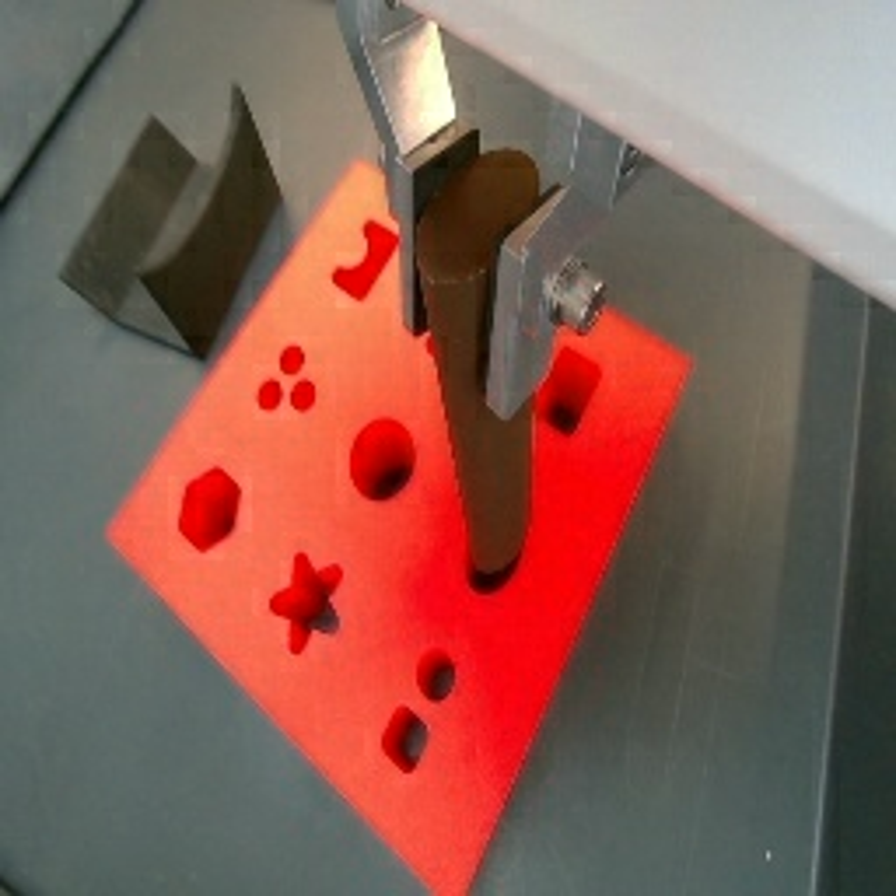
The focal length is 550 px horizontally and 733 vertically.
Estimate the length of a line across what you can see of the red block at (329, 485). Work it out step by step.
Physical size: about 22.6 cm
Edges: (194, 406), (576, 632)
Size in the image = sqrt((576 - 194)^2 + (632 - 406)^2) = 444 px
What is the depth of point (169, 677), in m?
0.316
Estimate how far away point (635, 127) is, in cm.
7.0
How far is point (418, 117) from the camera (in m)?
0.121
